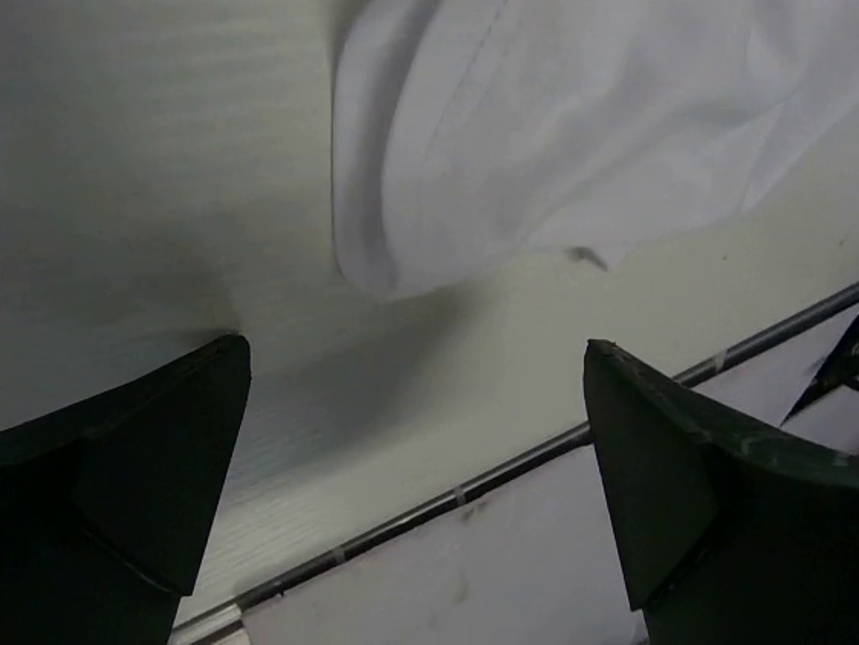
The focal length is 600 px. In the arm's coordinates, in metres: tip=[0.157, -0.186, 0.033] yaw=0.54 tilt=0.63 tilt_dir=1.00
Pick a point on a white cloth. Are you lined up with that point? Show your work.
White cloth: pixel (554, 139)
Going straight down, the gripper lands at: (371, 304)
Gap right in the picture ≈ 0.048 m
Gap up in the picture ≈ 0.041 m
Picture right, in the arm's axes = (cos(yaw), sin(yaw)) = (cos(0.54), sin(0.54)) = (0.858, 0.514)
Picture up, in the arm's axes = (-sin(yaw), cos(yaw)) = (-0.514, 0.858)
Move = gap right × picture right + gap up × picture up = 0.048 × (0.858, 0.514) + 0.041 × (-0.514, 0.858) = (0.020, 0.060) m
Goal = tip + move = (0.157, -0.186) + (0.020, 0.060) = (0.177, -0.126) m
Length of the move = √(0.020² + 0.060²) = 0.063 m
Lined up (within 0.02 m)? 0.063 ≥ 0.02, so no
